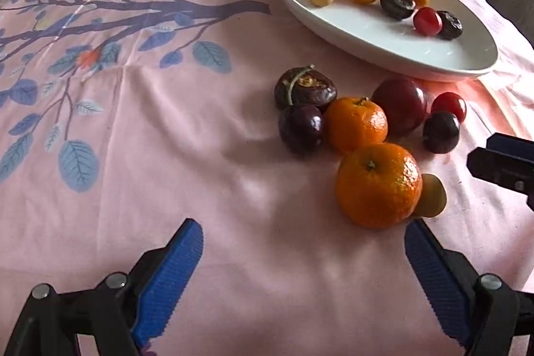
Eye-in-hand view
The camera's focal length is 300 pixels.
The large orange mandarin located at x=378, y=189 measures 45 mm across.
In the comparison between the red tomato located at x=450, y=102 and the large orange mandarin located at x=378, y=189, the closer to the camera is the large orange mandarin.
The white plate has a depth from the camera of 195 mm.
